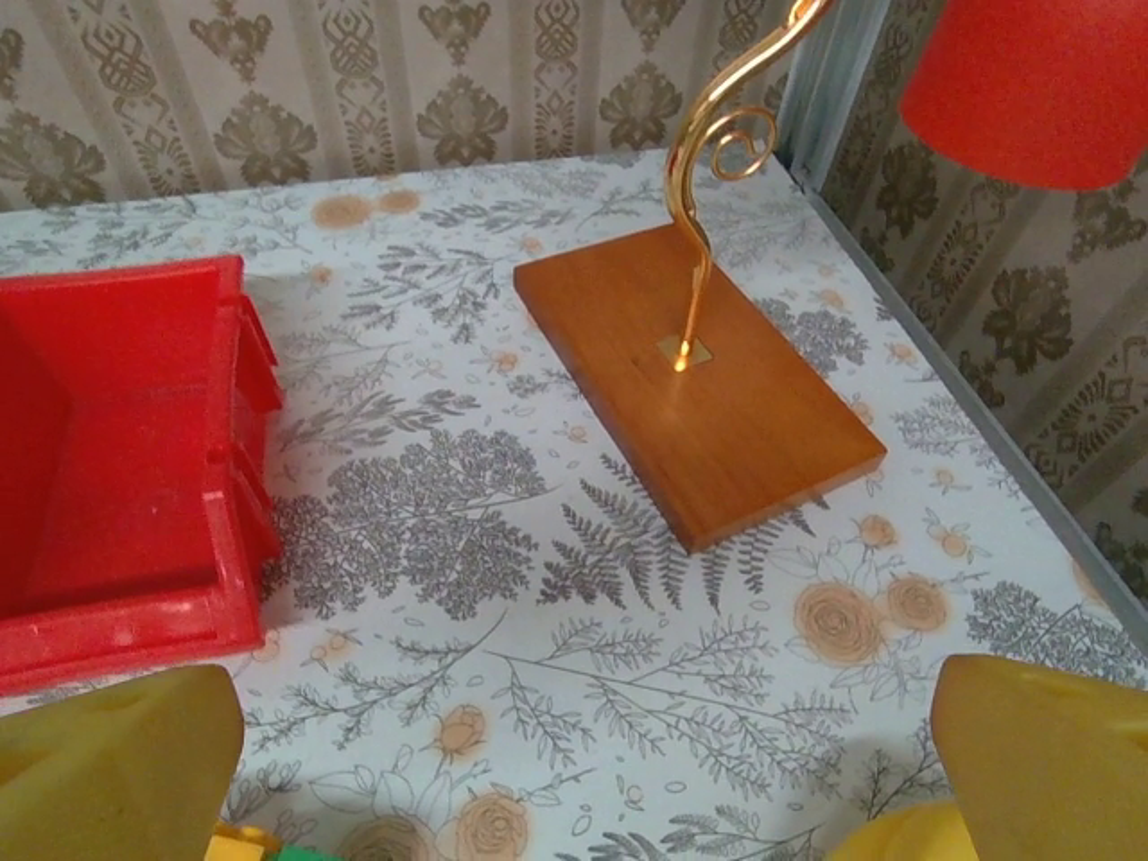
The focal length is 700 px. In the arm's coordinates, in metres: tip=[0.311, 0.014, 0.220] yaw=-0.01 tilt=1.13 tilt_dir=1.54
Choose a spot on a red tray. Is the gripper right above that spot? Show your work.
Red tray: at (140, 393)
Where the gripper would land: below the picture
Error right in the picture ~ -0.228 m
Error up in the picture ~ 0.223 m
Picture right, in the arm's axes = (cos(yaw), sin(yaw)) = (cos(-0.01), sin(-0.01)) = (1.000, -0.010)
Picture up, in the arm's axes = (-sin(yaw), cos(yaw)) = (0.010, 1.000)
Move = error right * picture right + error up * picture up = -0.228 * (1.000, -0.010) + 0.223 * (0.010, 1.000) = (-0.226, 0.225) m
Target = tip + move = (0.311, 0.014) + (-0.226, 0.225) = (0.085, 0.239) m
Distance to move = sqrt((-0.226)**2 + 0.225**2) = 0.319 m
Lined up (within 0.02 m)? 0.319 >= 0.02, so no
